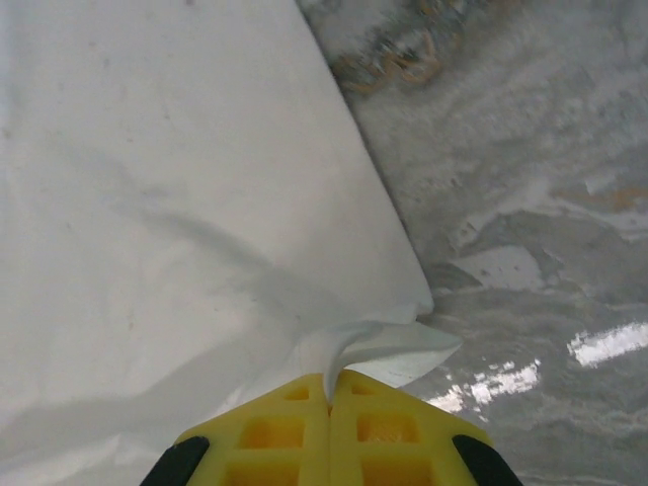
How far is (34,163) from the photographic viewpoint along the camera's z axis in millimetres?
265

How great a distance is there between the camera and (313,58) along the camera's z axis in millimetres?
184

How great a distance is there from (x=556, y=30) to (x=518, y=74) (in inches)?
0.74

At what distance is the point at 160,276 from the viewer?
24.2 centimetres

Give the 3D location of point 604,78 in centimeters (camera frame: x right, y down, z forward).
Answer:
(10.4, -6.2, 14.6)

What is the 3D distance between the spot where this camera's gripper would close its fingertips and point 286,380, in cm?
13.7

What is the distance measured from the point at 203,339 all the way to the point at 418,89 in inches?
7.19

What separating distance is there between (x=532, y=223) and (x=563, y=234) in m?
0.013

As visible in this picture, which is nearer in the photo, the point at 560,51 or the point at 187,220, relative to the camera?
the point at 560,51

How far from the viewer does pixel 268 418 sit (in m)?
0.072

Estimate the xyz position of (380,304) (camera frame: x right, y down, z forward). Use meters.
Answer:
(0.027, 0.030, 0.194)

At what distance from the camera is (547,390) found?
17.4 centimetres

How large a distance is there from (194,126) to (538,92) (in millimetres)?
166

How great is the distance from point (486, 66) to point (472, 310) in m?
0.104

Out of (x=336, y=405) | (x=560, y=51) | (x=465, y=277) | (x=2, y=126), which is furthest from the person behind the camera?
(x=2, y=126)

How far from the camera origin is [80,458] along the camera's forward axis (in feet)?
1.005

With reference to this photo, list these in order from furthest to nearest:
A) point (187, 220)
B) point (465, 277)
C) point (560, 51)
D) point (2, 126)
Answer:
point (2, 126)
point (187, 220)
point (465, 277)
point (560, 51)

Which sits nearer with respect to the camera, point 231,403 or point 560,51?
point 560,51

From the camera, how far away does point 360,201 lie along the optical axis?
18.8 cm

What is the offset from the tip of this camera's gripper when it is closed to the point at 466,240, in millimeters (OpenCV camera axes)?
(61, -37, 82)

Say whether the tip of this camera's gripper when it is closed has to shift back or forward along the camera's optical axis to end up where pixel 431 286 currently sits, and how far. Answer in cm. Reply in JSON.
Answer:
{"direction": "forward", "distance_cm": 9.1}

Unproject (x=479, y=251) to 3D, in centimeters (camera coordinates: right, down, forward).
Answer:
(6.8, 0.4, 17.4)

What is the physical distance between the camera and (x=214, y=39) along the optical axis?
20.0cm

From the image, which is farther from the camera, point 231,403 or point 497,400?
point 231,403

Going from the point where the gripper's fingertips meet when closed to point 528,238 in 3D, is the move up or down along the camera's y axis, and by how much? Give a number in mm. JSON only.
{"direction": "up", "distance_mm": 38}

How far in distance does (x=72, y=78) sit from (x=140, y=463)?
264 millimetres

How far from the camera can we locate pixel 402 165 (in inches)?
7.04
